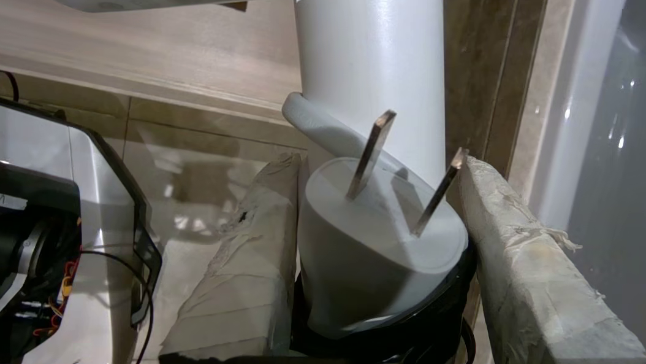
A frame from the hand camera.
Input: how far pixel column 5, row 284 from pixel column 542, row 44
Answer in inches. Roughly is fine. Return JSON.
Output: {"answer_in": 38}
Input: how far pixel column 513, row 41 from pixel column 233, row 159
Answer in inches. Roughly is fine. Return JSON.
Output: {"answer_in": 26}
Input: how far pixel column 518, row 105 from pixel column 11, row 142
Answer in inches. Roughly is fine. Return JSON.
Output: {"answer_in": 31}
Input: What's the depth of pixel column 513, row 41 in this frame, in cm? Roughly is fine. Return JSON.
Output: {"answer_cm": 58}
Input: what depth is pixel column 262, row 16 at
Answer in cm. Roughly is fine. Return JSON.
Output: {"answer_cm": 73}
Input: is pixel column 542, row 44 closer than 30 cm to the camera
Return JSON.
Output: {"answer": false}
